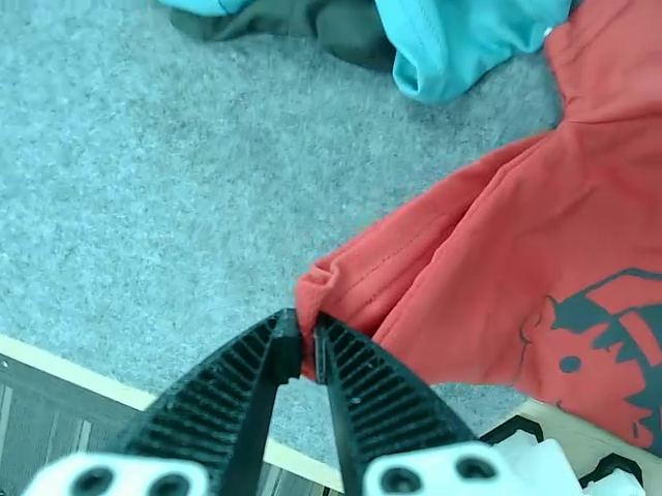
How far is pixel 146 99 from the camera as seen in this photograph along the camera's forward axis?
0.871 feet

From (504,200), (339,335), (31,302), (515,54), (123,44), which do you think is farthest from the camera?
(31,302)

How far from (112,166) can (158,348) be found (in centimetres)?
11.3

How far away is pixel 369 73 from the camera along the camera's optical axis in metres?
0.24

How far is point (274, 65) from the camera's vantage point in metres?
0.25

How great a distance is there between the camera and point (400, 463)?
0.244 feet

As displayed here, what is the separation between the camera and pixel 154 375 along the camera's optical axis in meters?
0.30

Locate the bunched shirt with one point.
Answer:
(465,31)

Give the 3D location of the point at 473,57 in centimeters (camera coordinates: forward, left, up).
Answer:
(21.6, -7.0, 8.6)

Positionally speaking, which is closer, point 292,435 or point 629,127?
point 629,127

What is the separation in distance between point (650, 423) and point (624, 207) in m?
0.10

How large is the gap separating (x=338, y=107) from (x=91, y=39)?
0.479 ft

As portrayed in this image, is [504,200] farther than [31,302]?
No

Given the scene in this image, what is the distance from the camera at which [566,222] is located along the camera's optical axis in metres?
0.21

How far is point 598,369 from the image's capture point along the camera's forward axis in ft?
0.71

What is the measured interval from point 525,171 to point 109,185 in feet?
0.74

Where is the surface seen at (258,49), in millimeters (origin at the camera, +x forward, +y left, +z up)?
(249, 33, 103)

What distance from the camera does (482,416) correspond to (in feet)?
0.84
